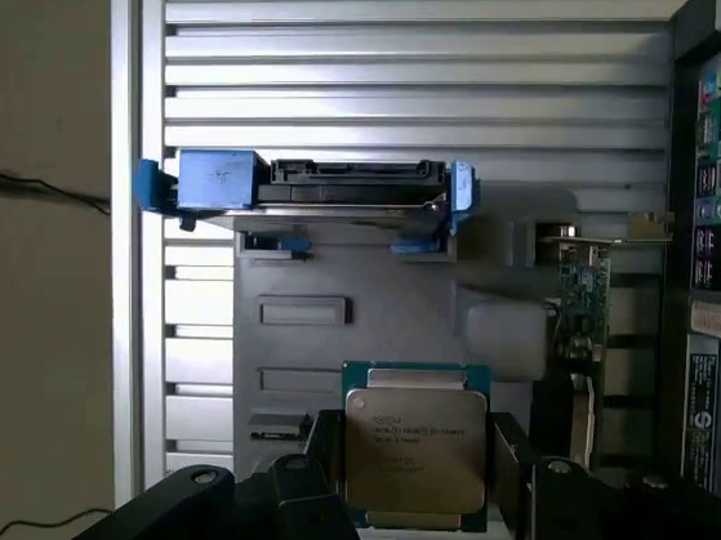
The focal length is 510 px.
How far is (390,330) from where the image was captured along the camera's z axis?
318 millimetres

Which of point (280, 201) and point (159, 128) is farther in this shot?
point (159, 128)

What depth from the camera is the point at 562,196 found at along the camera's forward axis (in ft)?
1.027

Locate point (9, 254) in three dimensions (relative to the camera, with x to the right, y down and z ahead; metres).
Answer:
(-0.826, -0.036, 1.208)

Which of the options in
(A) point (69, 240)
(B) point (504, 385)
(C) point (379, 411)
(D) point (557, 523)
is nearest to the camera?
(D) point (557, 523)

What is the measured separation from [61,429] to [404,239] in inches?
48.34

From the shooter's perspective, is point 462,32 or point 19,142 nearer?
point 462,32

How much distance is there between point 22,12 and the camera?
1.214 metres

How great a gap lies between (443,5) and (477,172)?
10.6 centimetres

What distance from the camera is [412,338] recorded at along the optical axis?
31.7cm

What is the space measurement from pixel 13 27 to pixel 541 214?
4.591 ft

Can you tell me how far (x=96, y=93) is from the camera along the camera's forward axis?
1.191 metres

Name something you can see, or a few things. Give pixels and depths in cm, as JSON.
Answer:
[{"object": "cpu", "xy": [415, 446], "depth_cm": 13.3}]

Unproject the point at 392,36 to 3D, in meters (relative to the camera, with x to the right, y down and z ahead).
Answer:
(0.020, -0.147, 0.321)

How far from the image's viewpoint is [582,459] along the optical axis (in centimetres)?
24.0

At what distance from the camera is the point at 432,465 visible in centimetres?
13.2

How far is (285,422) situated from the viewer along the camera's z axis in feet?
1.006

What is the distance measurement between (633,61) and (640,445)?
23.9 cm
